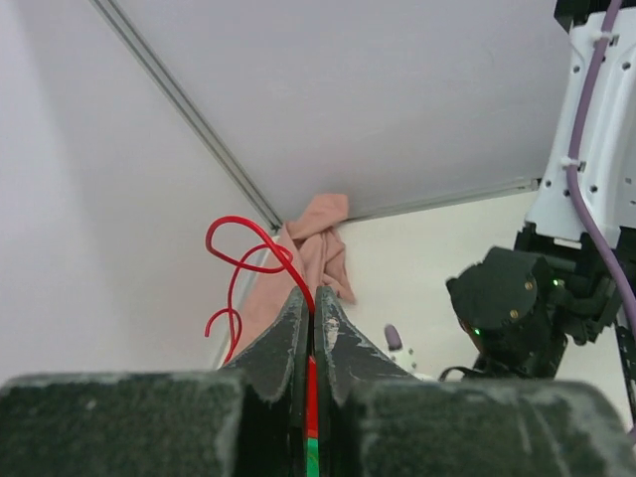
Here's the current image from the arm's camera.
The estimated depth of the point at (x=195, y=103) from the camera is 95 centimetres.
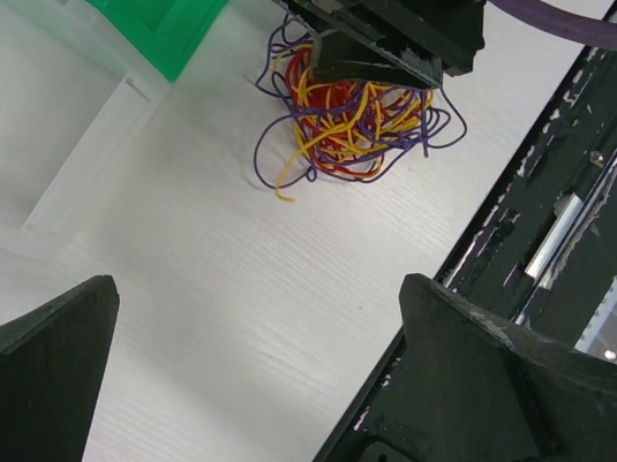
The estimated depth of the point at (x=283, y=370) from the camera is 33 centimetres.
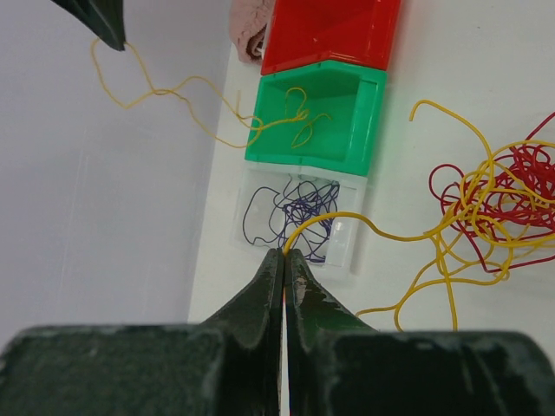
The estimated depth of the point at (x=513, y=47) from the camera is 33 centimetres.
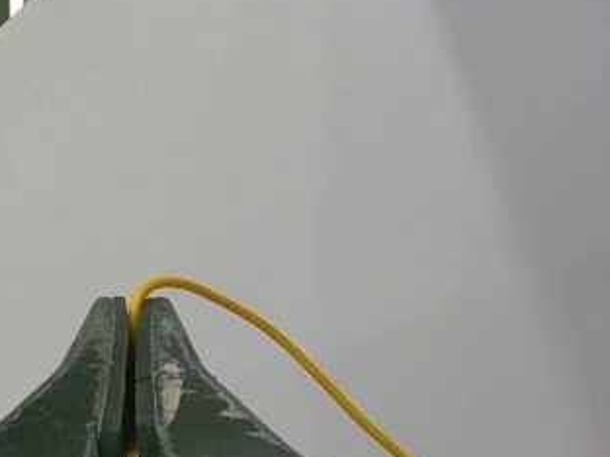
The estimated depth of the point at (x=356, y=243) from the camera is 82 centimetres.
